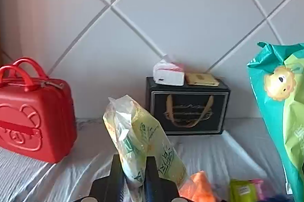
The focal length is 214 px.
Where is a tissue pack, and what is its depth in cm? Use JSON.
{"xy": [169, 73], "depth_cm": 62.7}
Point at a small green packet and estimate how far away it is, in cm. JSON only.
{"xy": [243, 193], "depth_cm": 43.5}
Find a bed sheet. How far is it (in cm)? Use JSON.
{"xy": [11, 185], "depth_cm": 49.6}
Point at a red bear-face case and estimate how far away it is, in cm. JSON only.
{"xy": [29, 119], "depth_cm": 50.4}
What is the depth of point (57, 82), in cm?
53.8
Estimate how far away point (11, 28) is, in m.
0.685
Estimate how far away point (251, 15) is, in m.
0.646
